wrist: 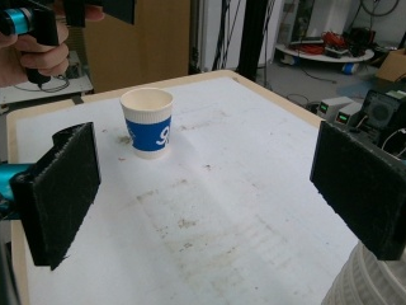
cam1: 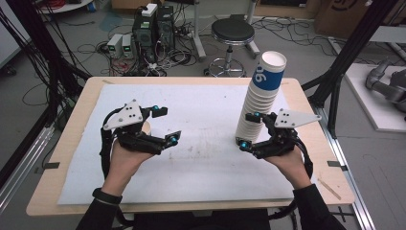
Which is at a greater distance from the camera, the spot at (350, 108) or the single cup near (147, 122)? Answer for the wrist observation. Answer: spot at (350, 108)
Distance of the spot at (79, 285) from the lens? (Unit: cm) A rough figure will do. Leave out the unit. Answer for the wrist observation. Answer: 26
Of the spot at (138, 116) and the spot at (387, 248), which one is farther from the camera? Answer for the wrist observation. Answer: spot at (138, 116)
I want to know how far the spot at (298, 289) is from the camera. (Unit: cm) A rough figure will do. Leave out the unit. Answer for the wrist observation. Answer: 28
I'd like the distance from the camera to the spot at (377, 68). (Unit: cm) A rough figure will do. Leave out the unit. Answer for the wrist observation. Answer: 305
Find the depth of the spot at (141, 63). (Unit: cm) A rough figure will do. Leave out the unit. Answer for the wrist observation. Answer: 199
